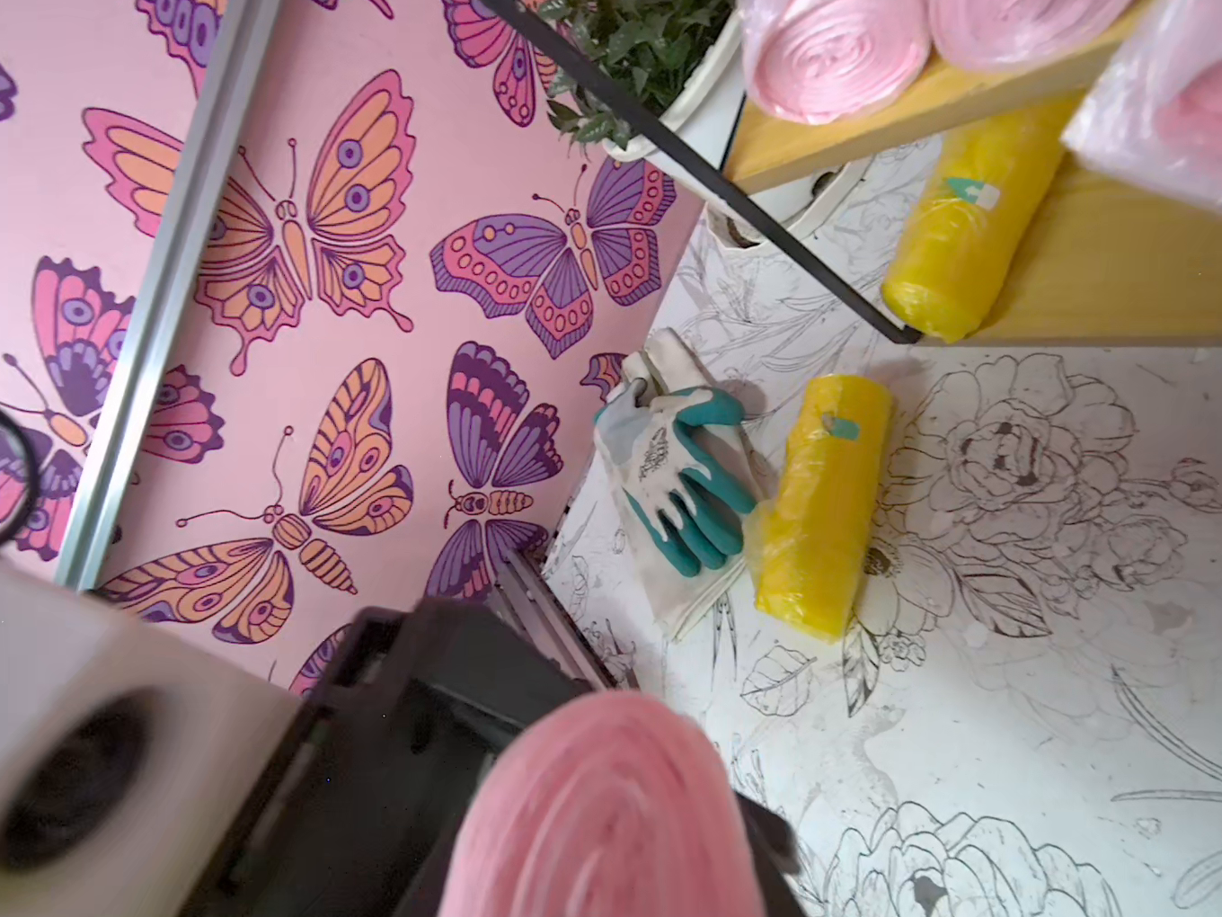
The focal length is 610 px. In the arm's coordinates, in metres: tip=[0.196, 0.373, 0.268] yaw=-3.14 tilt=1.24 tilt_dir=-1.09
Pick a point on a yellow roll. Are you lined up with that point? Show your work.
Yellow roll: pixel (963, 235)
Where the gripper would land if lowered vertically: (600, 840)
Offset right in the image ≈ 0.032 m
Offset up in the image ≈ 0.250 m
Image right, in the arm's axes = (cos(yaw), sin(yaw)) = (cos(-3.14), sin(-3.14)) = (-1.000, -0.002)
Image up, in the arm's axes = (-sin(yaw), cos(yaw)) = (0.002, -1.000)
Move = offset right × image right + offset up × image up = 0.032 × (-1.000, -0.002) + 0.250 × (0.002, -1.000) = (-0.032, -0.250) m
Target = tip + move = (0.196, 0.373) + (-0.032, -0.250) = (0.164, 0.123) m
Distance to move = √((-0.032)² + (-0.250)²) = 0.252 m
Lined up (within 0.02 m)? 0.252 ≥ 0.02, so no
